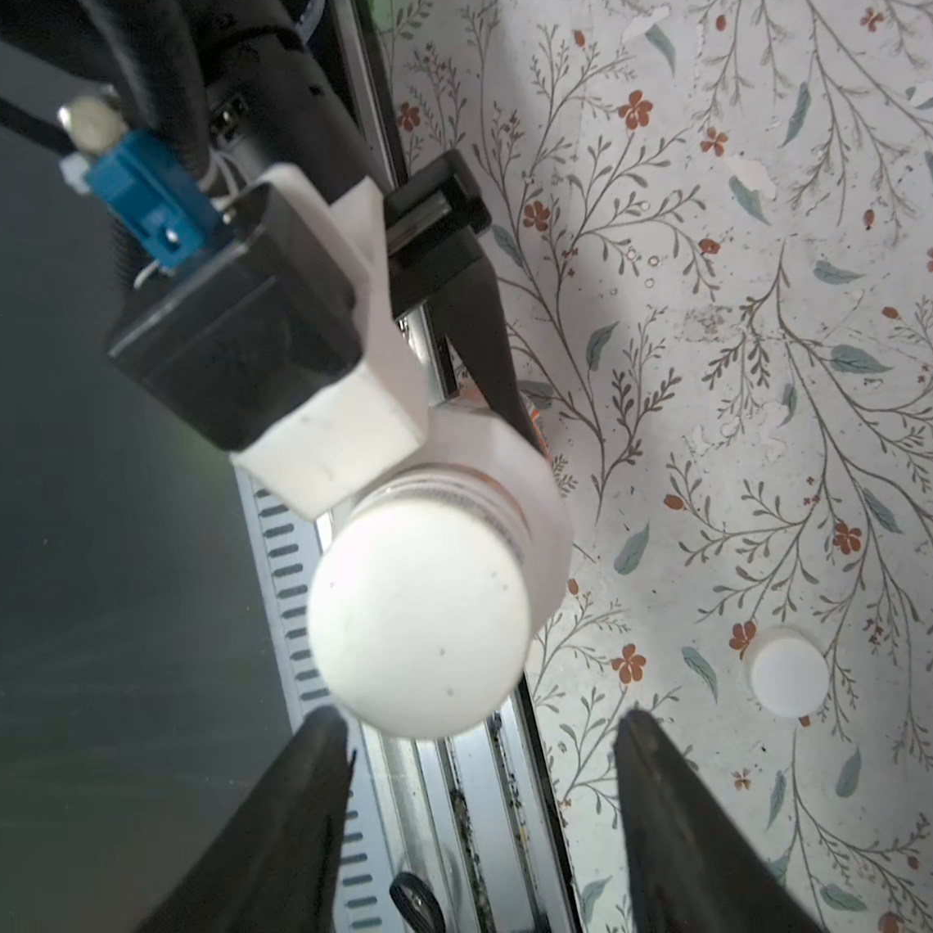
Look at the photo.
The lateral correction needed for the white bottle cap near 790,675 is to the right.
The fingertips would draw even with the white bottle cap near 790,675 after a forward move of 14.0 cm.
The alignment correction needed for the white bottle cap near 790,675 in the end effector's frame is 15.8 cm right and 14.3 cm down.
